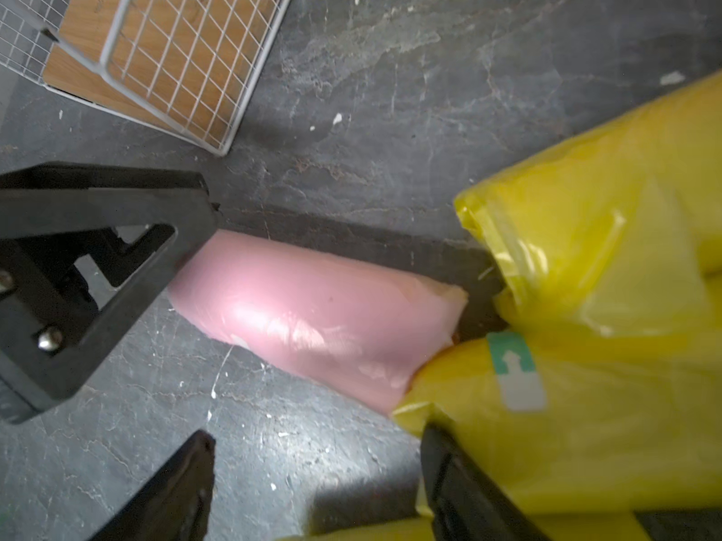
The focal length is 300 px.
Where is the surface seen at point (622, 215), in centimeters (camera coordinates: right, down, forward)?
(6.5, -1.3, 8.5)

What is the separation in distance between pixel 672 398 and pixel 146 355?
0.254 metres

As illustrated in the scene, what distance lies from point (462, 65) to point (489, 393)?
0.143 m

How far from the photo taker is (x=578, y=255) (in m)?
0.087

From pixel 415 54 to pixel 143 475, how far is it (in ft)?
0.956

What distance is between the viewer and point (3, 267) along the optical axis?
7.1 cm

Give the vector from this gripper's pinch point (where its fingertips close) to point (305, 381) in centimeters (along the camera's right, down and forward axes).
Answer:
(-1.9, 0.4, 6.4)

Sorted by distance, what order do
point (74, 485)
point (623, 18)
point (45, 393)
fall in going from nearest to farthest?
point (45, 393) < point (623, 18) < point (74, 485)

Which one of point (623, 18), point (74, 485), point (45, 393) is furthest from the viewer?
point (74, 485)

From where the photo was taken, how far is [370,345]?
10.6cm

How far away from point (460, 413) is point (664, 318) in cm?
5.2

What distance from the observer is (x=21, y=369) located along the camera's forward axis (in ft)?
0.250

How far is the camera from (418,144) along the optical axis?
0.517 feet

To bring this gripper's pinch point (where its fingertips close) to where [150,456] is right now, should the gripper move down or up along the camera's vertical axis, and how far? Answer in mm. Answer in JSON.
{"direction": "down", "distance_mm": 65}

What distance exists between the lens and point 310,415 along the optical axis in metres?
0.155

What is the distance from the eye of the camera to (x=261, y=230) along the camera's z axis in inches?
7.12

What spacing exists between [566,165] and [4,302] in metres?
0.159

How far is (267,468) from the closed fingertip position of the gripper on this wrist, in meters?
0.090

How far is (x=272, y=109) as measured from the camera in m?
0.191

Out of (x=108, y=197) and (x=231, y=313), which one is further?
(x=231, y=313)

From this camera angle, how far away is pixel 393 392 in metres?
0.102

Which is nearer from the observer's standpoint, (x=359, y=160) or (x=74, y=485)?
(x=359, y=160)

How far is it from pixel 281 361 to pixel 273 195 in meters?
0.103

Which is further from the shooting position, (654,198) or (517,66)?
(517,66)

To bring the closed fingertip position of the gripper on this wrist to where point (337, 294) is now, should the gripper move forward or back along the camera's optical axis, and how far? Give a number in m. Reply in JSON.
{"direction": "forward", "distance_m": 0.018}

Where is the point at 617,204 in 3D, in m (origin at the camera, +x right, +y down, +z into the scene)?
(0.064, -0.015, 0.085)

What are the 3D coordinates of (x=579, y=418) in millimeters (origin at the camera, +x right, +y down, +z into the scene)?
(54, 35, 83)
